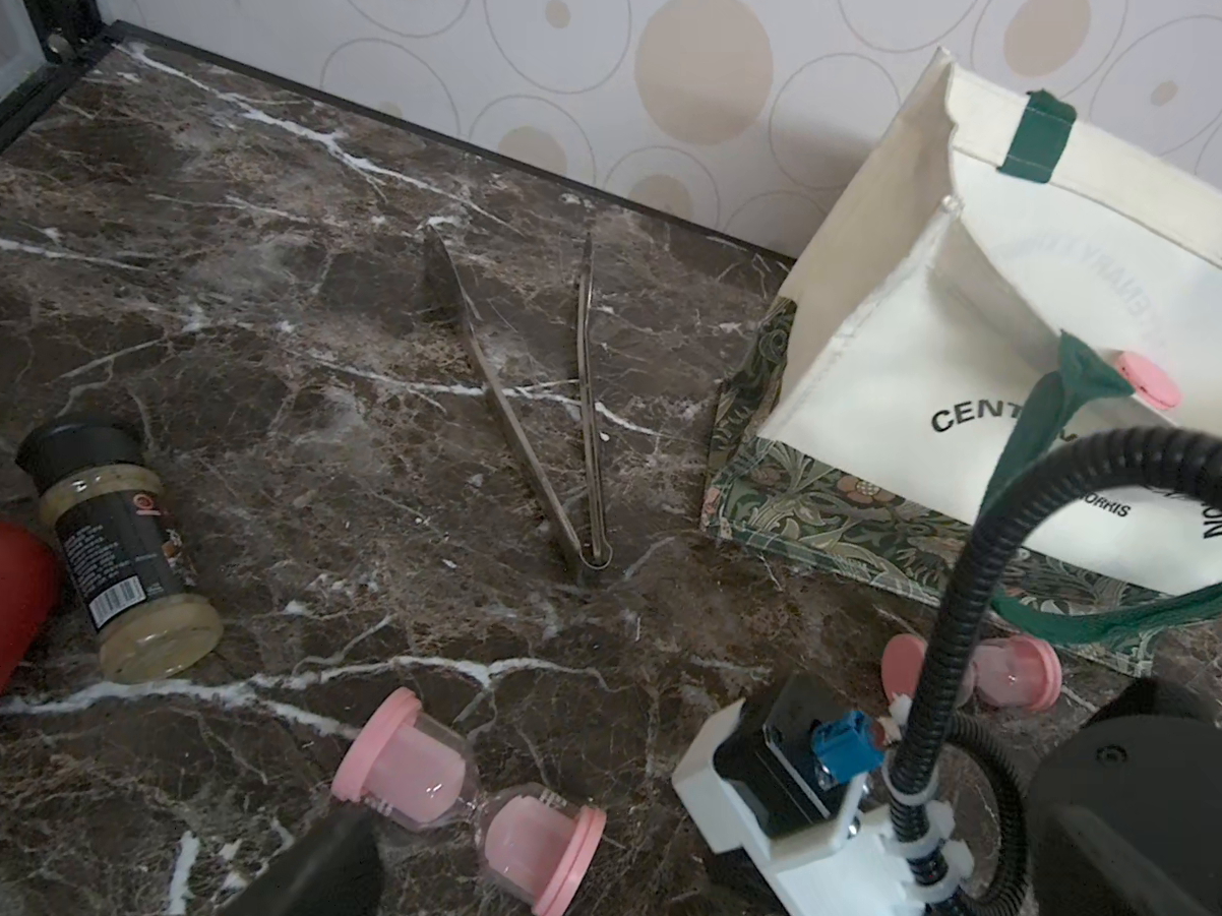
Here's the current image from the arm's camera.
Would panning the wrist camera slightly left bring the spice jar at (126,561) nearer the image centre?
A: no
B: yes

B

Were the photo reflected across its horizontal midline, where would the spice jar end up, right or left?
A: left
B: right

A

